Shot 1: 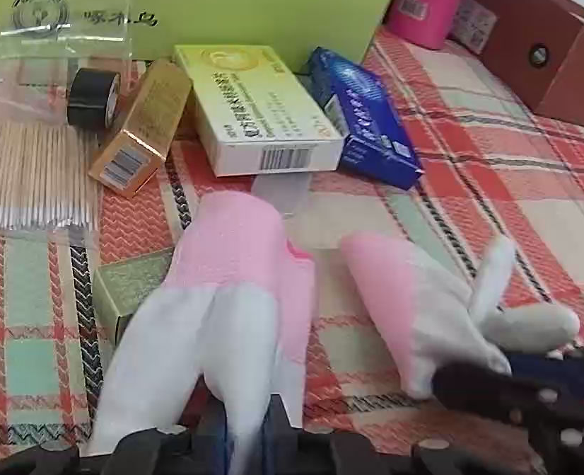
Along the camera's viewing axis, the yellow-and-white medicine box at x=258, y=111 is 26.9 cm out.
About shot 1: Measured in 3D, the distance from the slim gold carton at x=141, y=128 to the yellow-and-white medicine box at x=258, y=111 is 7.1 cm.
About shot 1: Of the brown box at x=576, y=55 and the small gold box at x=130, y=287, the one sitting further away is the brown box.
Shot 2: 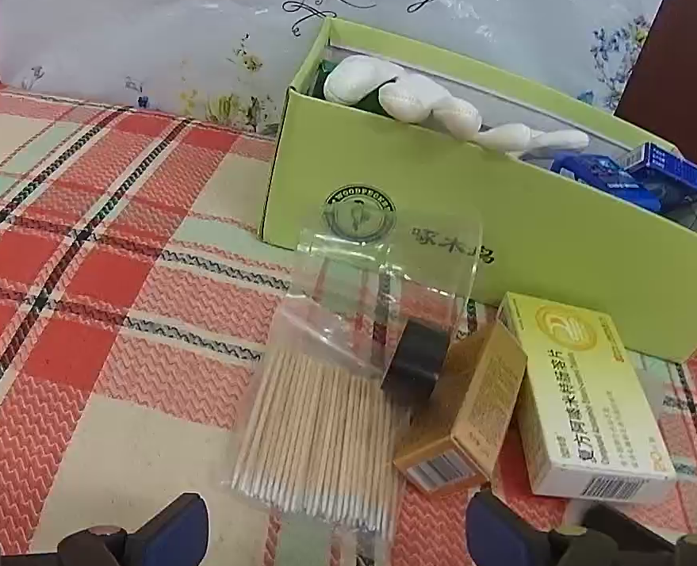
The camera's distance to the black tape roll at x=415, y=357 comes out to 22.4 cm.
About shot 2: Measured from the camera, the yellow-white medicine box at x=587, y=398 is 24.9 cm away.
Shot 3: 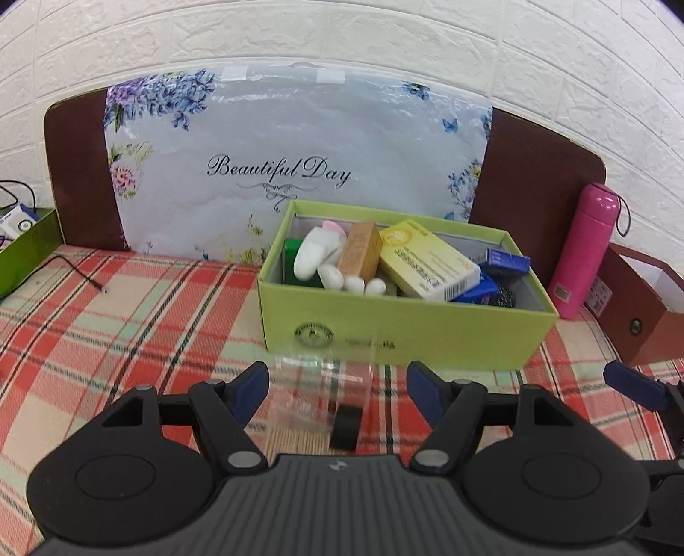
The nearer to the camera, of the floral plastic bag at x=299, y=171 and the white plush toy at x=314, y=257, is the white plush toy.
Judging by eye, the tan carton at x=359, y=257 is 28.0 cm from the camera.
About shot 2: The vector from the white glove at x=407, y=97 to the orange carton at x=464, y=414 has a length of 13.9 cm.
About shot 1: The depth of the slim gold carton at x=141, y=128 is 22.1 cm.
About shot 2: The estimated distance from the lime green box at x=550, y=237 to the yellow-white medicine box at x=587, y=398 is 8.6 cm.
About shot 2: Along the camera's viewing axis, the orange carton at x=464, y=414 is 20.8 cm out.
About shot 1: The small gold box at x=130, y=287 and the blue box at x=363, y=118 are 18.7 cm apart.
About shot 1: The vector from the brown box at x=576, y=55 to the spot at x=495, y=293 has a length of 36.8 cm.
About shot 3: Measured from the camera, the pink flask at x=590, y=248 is 32.4 cm away.
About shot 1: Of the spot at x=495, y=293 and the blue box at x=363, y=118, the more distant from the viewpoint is the blue box at x=363, y=118.
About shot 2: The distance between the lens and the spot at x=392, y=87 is 25.7 cm.
